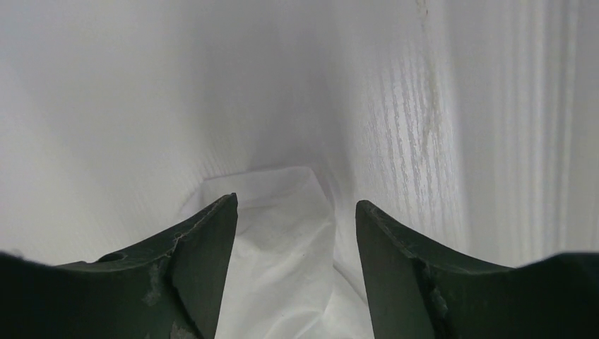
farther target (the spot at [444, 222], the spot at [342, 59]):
The spot at [444, 222].
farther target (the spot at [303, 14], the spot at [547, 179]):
The spot at [547, 179].
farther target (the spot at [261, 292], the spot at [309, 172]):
The spot at [261, 292].
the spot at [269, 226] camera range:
171 mm.
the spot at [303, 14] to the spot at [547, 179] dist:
147 mm.
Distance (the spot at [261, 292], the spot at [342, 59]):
143 mm.
